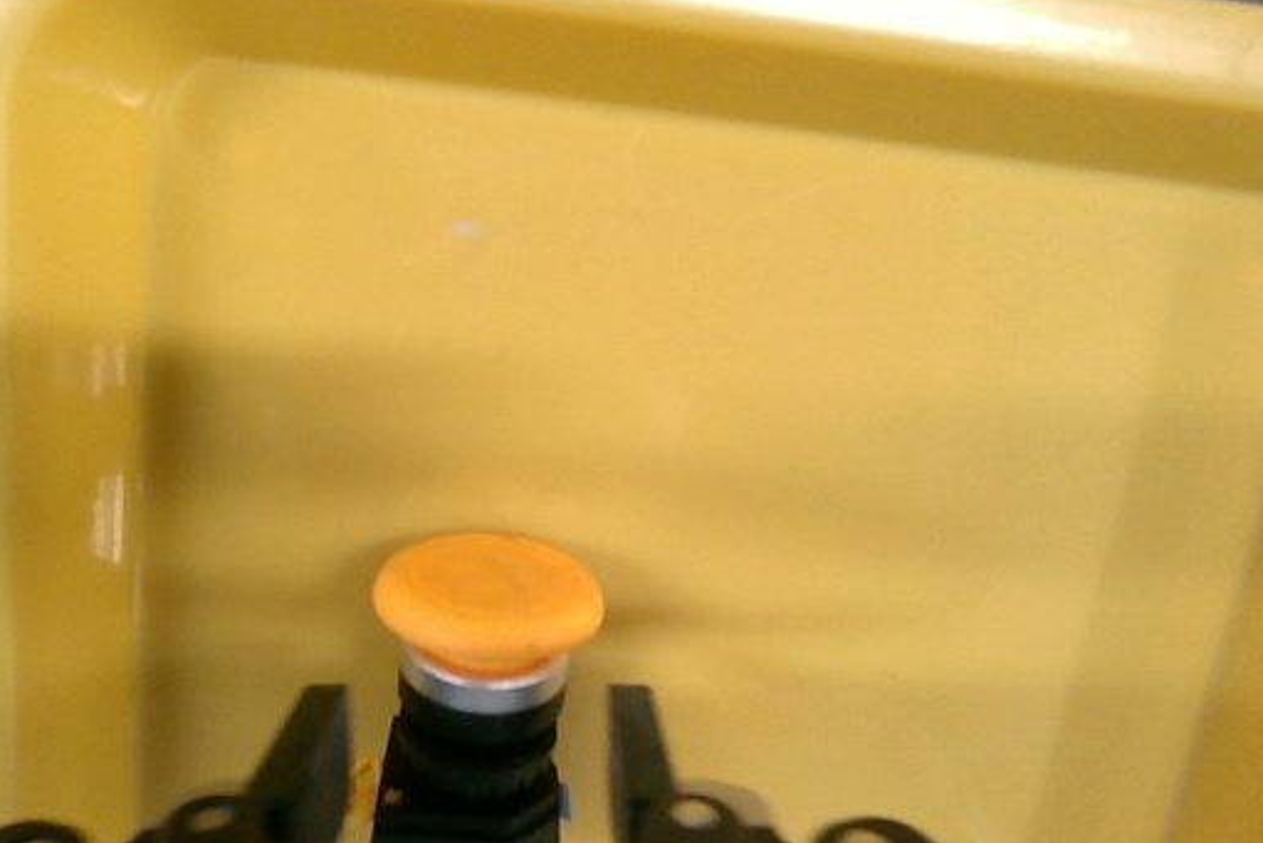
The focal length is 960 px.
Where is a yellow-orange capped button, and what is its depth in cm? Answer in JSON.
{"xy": [488, 589], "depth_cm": 16.1}
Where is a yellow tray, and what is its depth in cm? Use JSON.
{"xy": [710, 312], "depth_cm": 17.3}
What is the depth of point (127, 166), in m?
0.15
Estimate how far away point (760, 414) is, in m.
0.18
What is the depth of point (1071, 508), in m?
0.18
